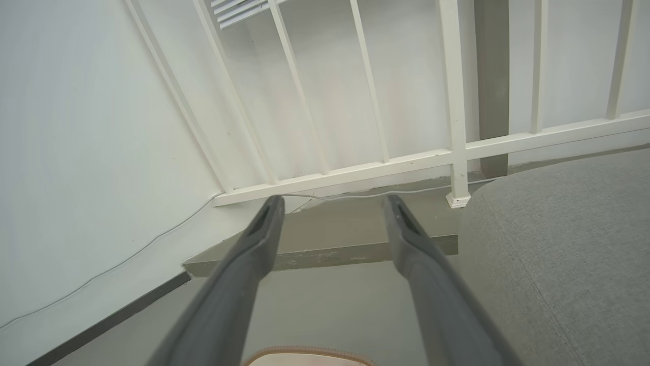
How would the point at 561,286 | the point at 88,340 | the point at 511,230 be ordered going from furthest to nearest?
1. the point at 88,340
2. the point at 511,230
3. the point at 561,286

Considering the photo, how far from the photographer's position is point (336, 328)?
1.980 feet

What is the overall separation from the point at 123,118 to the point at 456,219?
1028mm

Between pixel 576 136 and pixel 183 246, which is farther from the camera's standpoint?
pixel 183 246

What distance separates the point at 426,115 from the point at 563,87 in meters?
0.409

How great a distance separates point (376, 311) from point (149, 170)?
2.655ft

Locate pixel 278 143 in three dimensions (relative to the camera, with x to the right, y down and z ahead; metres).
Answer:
(-0.194, -0.164, 1.027)

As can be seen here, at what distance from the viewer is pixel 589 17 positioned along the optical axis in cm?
63.7

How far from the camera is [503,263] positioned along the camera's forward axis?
0.298 metres

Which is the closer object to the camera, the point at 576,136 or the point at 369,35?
the point at 576,136

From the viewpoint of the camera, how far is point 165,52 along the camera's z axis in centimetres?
73.4

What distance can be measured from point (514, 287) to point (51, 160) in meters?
1.061

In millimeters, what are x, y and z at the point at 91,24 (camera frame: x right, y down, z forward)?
(-637, -433, 632)

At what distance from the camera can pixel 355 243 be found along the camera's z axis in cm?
74.2

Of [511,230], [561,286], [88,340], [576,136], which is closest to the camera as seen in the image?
[561,286]

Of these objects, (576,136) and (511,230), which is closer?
(511,230)

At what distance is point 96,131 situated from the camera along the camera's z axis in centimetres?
69.4

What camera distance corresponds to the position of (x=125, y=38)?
2.243 feet

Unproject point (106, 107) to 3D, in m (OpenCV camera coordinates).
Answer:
(-0.636, -0.220, 0.696)

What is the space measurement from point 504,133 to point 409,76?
0.372 metres

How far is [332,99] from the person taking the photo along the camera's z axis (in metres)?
0.934

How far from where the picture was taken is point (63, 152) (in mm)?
662

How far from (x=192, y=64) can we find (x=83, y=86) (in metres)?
0.299
